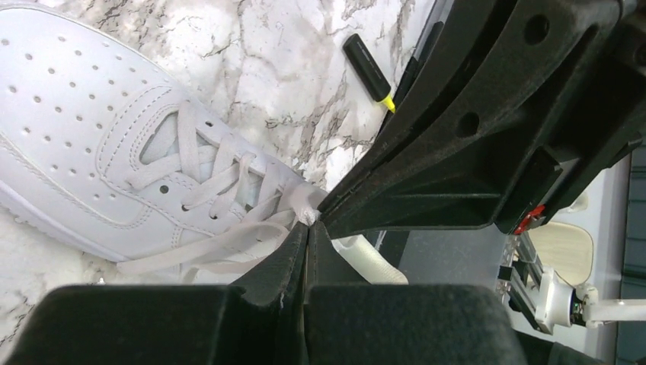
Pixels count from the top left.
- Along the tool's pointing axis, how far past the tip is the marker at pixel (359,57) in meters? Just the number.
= 0.243
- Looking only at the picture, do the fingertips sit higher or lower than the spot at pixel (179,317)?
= Higher
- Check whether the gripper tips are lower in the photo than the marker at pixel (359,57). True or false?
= True
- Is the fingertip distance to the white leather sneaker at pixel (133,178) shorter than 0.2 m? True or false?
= True
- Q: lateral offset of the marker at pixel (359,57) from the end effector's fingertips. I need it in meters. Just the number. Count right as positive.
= 0.045
